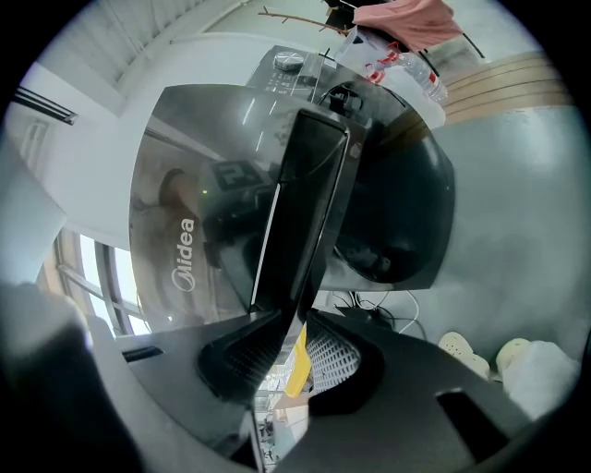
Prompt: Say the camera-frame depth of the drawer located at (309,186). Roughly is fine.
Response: 3 in.

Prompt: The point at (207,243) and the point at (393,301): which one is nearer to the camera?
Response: The point at (207,243).

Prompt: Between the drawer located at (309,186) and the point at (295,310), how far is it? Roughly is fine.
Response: 4 in.

